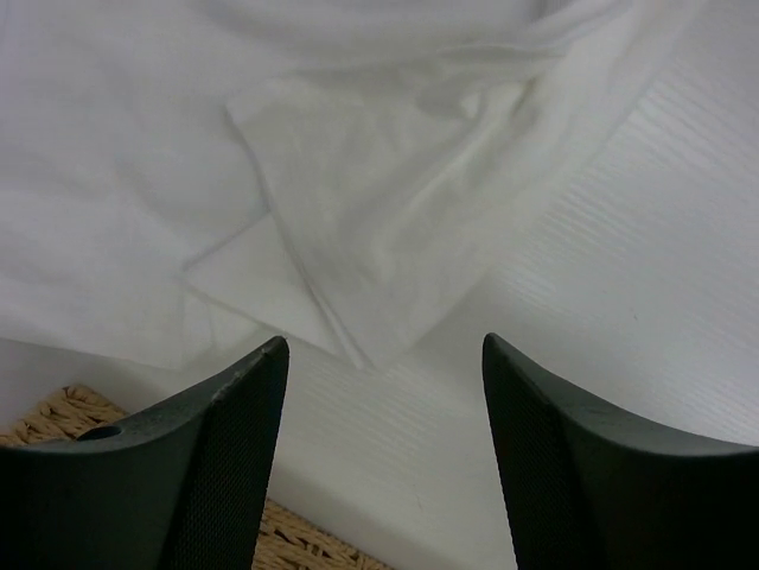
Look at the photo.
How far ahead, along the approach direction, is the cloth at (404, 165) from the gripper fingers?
100mm
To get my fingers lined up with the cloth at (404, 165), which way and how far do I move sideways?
11mm right
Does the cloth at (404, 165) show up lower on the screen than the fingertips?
no
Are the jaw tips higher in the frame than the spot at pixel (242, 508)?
yes
